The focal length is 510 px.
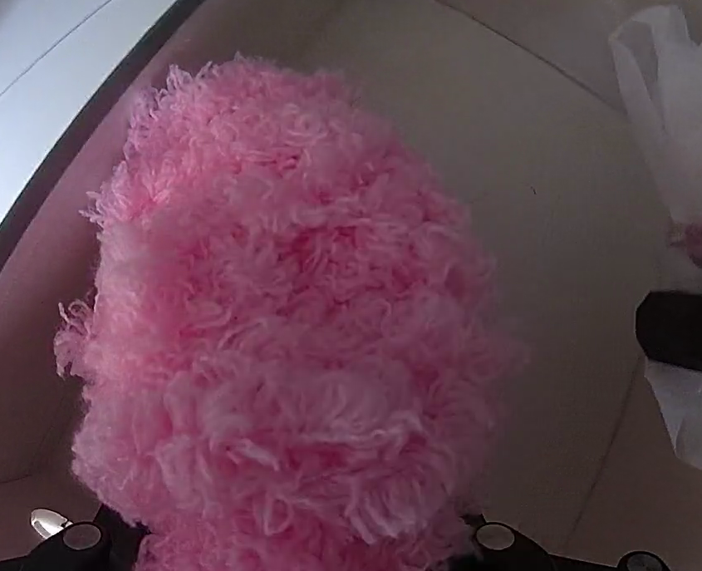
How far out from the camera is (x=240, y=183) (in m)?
0.079

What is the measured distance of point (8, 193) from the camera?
2.349 ft

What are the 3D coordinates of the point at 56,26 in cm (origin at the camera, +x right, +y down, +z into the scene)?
(-56.7, -53.0, 80.4)

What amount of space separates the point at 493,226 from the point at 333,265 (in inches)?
5.34

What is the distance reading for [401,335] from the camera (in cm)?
7.7

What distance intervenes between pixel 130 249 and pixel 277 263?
0.024m

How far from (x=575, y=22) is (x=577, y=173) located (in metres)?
0.071

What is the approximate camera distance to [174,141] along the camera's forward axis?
0.085 metres

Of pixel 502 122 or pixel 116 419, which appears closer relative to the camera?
pixel 116 419

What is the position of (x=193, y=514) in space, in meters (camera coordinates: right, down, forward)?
(-0.023, 0.034, 0.068)

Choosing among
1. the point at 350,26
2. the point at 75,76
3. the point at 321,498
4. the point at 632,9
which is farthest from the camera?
the point at 75,76

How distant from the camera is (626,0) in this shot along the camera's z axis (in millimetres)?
171

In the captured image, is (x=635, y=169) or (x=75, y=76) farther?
(x=75, y=76)

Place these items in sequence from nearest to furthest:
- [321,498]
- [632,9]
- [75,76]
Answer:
[321,498] < [632,9] < [75,76]

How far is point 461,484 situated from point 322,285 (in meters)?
0.037

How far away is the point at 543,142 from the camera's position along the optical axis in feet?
0.701

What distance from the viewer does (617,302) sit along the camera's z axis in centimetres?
20.1

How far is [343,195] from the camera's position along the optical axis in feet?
0.256

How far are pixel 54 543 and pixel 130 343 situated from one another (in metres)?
0.037

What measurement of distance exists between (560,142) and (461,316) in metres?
0.171

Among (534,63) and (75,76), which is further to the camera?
(75,76)

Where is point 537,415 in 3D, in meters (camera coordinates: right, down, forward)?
(0.073, 0.049, 0.185)

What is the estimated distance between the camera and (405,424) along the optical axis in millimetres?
71
